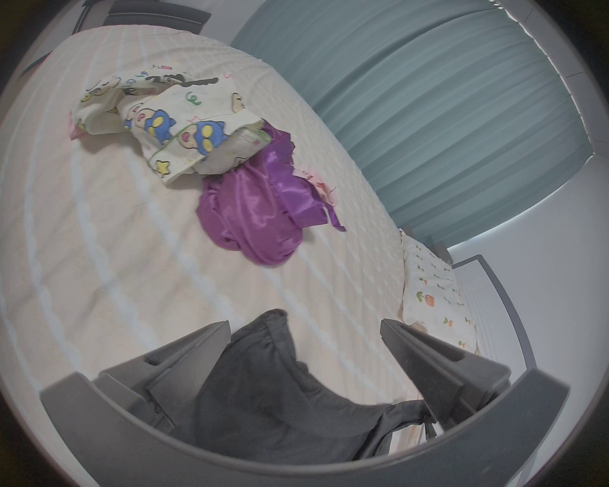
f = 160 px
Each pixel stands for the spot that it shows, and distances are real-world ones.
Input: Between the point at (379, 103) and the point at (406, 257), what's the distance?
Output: That's roughly 114cm.
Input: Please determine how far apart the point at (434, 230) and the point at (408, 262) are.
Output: Roughly 82cm in a straight line.
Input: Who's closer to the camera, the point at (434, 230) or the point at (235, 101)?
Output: The closer one is the point at (235, 101).
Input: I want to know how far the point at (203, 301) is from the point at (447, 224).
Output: About 161cm apart.
